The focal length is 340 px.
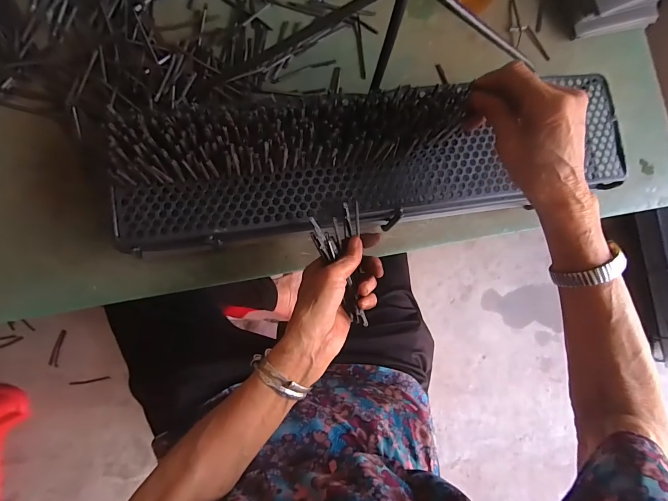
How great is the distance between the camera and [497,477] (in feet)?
3.49

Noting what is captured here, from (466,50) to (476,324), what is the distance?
0.85m

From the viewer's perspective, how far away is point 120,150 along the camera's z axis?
33.8 cm

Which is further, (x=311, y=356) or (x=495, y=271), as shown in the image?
(x=495, y=271)

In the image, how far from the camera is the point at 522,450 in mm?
1062

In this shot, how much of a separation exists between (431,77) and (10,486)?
132.0cm

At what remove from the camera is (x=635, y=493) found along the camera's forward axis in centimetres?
22.5

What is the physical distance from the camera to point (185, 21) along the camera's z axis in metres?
0.47

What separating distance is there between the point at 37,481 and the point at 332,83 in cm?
118.2

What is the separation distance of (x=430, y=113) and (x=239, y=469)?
1.311 ft

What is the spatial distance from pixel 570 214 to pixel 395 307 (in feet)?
1.03

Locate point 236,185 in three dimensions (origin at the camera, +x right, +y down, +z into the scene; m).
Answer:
(-0.106, -0.070, 0.375)

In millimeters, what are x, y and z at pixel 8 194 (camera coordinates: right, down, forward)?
(-402, -68, 434)

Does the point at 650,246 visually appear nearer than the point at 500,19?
No

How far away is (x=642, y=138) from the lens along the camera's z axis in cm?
55.4

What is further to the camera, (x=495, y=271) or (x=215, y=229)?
(x=495, y=271)

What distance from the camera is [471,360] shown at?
3.586 ft

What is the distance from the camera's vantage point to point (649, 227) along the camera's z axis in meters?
1.08

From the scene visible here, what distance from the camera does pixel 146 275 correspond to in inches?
17.35

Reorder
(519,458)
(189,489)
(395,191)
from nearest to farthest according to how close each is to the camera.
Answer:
(189,489)
(395,191)
(519,458)

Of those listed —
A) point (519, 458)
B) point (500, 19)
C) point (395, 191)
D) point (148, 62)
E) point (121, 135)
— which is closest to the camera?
point (121, 135)

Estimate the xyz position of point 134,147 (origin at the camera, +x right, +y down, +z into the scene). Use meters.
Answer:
(-0.196, -0.101, 0.342)

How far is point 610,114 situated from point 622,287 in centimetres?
26.3
